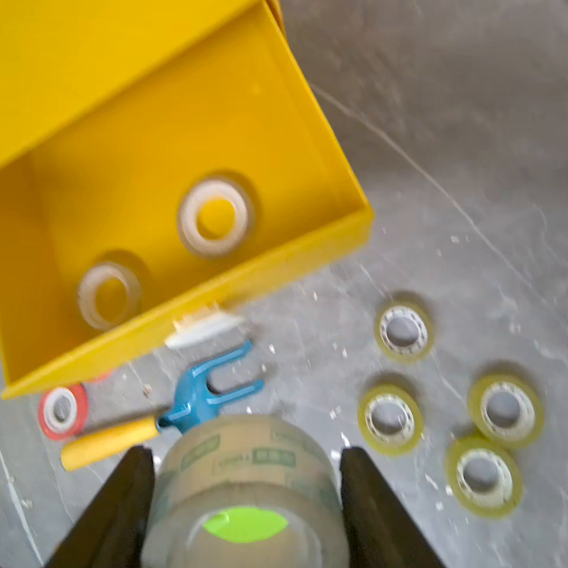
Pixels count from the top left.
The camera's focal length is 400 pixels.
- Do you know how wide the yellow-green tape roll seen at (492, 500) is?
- 4.8 centimeters
